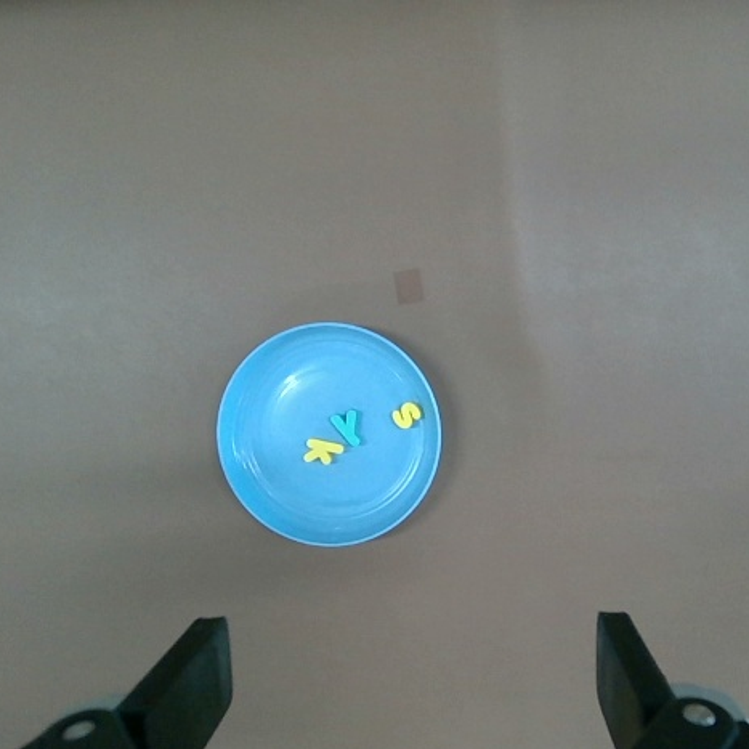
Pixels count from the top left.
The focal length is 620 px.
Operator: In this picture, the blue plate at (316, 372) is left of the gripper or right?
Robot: Confirmed: left.
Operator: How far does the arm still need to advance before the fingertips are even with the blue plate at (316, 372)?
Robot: Close to 402 mm.
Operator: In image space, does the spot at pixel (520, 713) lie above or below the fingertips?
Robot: The spot at pixel (520, 713) appears below the fingertips in the picture.
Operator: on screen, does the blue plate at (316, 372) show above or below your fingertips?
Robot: The blue plate at (316, 372) appears above the fingertips in the photo.
